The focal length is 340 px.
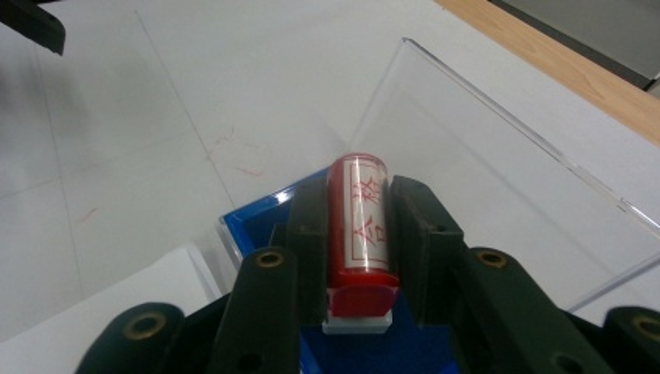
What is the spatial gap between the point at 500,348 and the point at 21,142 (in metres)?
0.32

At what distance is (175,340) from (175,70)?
290mm

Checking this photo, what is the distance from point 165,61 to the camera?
0.30 metres

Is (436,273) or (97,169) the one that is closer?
(436,273)

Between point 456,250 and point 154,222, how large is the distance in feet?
0.63

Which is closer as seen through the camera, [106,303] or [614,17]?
[106,303]

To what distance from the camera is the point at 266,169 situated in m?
0.23

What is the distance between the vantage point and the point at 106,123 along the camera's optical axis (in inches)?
10.05

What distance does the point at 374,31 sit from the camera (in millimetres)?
341

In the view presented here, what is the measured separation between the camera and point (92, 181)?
224mm

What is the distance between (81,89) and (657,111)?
509mm

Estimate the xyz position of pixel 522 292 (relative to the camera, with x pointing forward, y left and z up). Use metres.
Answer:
(0.061, -0.035, -0.019)

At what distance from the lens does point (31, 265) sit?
0.19 m

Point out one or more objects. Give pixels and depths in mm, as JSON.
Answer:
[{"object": "red stamp", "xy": [358, 226], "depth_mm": 89}]

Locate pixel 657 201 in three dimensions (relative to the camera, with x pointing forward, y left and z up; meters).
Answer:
(0.229, -0.224, -0.010)

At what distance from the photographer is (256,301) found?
0.195ft

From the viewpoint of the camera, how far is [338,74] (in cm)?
29.8

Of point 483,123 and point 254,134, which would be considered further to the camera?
point 254,134
